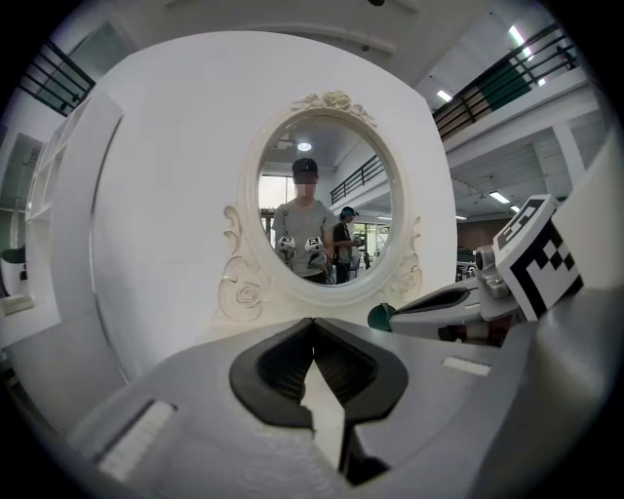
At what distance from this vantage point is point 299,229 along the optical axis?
414mm

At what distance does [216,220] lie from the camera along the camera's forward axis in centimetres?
33.3

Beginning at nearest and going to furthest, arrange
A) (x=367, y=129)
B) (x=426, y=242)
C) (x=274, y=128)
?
(x=274, y=128), (x=367, y=129), (x=426, y=242)

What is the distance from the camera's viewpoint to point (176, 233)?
325 mm

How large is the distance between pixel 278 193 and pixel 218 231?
7.47 inches

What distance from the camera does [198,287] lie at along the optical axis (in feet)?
1.09

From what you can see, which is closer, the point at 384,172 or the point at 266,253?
the point at 266,253

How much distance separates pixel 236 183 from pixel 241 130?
6.91 inches

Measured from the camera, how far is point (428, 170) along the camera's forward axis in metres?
0.48

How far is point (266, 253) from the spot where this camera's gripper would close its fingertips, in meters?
0.27

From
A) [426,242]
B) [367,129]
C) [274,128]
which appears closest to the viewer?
[274,128]

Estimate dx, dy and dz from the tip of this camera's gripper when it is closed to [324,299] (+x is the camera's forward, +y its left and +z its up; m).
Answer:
(0.277, -0.029, -0.086)

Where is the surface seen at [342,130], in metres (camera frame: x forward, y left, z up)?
(0.423, -0.111, 0.411)

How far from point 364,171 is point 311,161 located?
183 mm

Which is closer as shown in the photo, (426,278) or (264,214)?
(264,214)

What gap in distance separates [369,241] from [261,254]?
0.33 metres

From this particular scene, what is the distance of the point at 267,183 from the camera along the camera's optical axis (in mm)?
384

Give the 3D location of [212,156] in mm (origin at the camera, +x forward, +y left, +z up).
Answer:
(329, 277, 260)

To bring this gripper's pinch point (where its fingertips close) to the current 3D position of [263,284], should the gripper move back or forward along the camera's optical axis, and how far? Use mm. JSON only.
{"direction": "forward", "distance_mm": 253}

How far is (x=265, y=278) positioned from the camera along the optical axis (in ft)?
1.19

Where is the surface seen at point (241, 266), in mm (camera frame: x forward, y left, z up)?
(349, 174, -45)

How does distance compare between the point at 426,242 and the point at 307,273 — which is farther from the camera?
the point at 426,242

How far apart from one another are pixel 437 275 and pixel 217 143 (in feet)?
3.05

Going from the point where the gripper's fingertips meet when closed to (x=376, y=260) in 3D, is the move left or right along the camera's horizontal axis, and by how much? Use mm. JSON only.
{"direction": "right", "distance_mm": 205}

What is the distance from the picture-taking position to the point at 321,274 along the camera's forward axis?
41.4cm

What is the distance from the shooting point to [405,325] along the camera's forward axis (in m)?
0.13

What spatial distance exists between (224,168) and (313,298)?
16.68 inches
